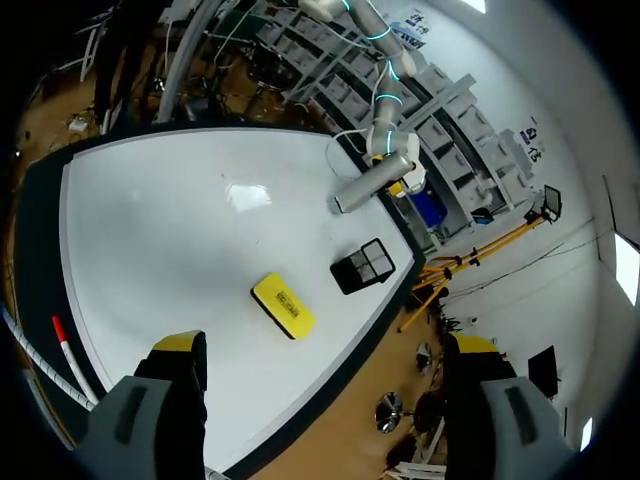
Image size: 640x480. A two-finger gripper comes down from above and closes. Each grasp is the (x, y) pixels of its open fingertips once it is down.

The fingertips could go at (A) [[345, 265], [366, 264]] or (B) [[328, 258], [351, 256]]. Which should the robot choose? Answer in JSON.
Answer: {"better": "A", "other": "finger_hits_object"}

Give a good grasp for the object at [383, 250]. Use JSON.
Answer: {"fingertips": [[350, 250], [375, 287]]}

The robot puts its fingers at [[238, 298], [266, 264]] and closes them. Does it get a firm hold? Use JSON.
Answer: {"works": false, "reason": "slips"}

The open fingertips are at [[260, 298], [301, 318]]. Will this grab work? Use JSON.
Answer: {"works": false, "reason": "too_narrow"}

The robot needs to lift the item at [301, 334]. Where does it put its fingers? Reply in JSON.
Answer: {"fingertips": [[254, 314], [294, 289]]}

